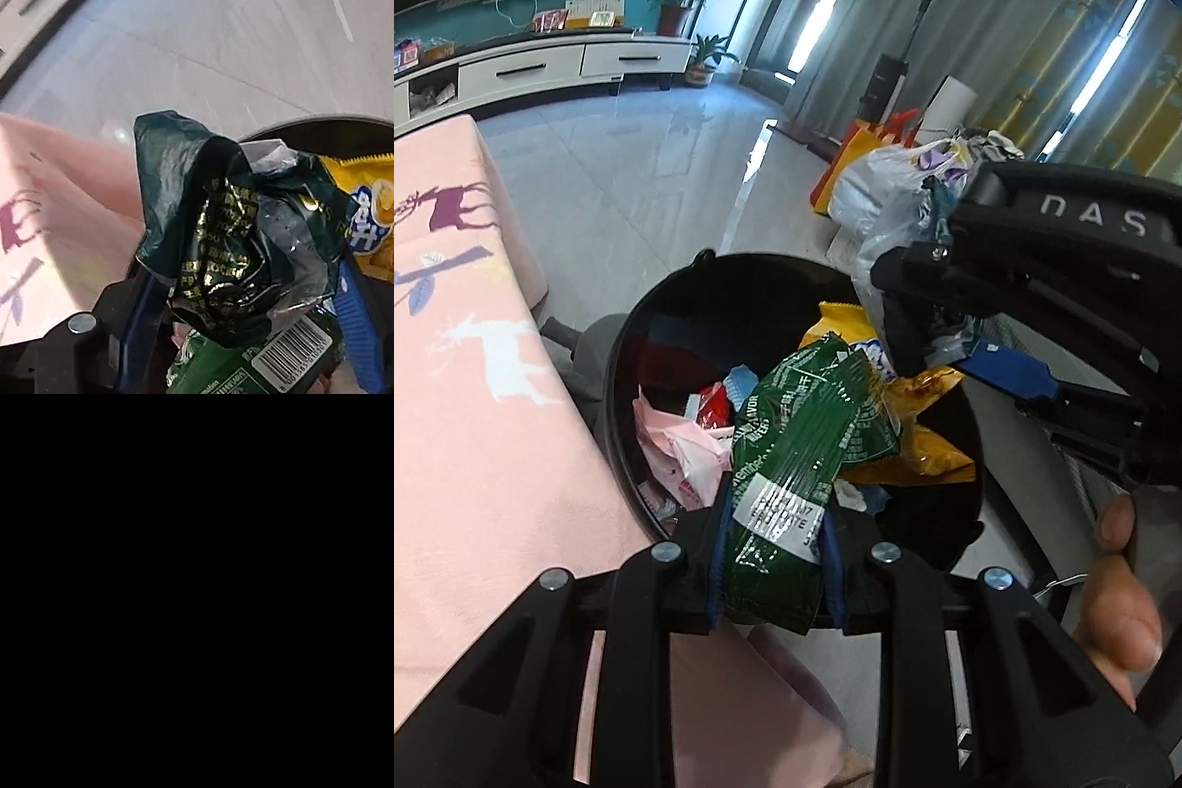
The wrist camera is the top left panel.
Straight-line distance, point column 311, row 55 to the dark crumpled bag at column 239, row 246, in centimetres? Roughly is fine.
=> About 81 centimetres
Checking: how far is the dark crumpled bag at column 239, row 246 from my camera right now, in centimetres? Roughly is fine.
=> About 11 centimetres
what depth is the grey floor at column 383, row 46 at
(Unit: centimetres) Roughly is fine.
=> About 70 centimetres
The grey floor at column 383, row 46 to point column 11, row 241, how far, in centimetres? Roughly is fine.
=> About 77 centimetres
